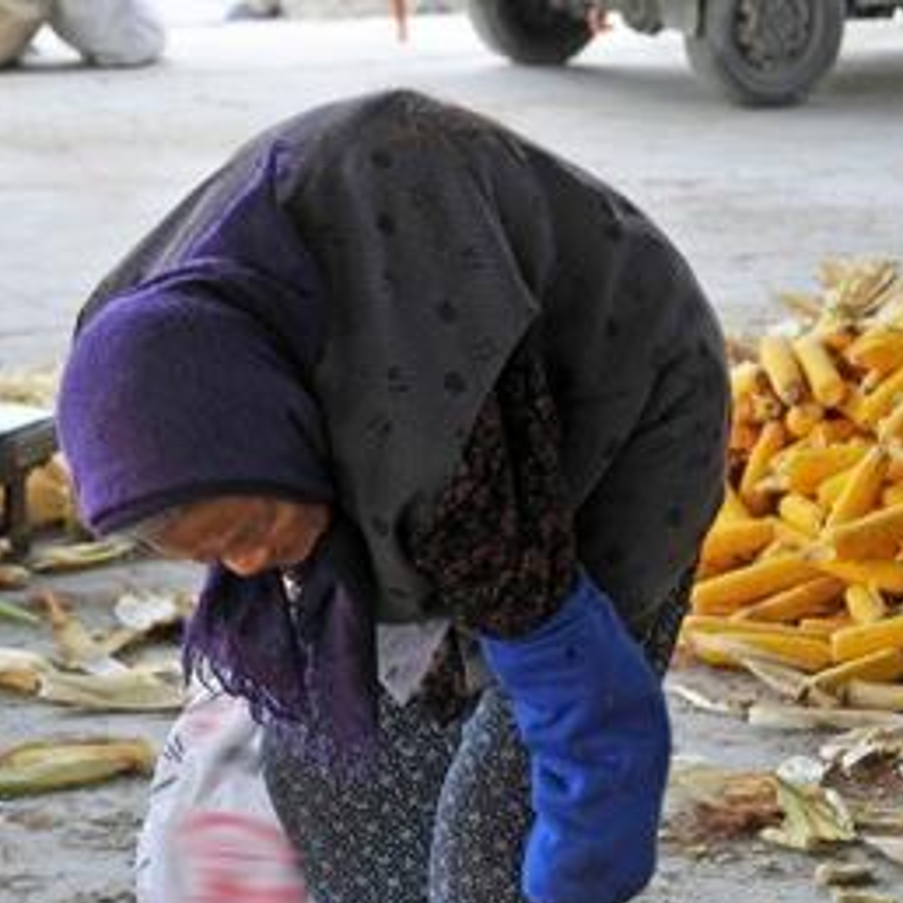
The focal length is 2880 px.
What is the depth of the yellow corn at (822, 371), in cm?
626.2
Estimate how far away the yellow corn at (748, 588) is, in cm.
603.9
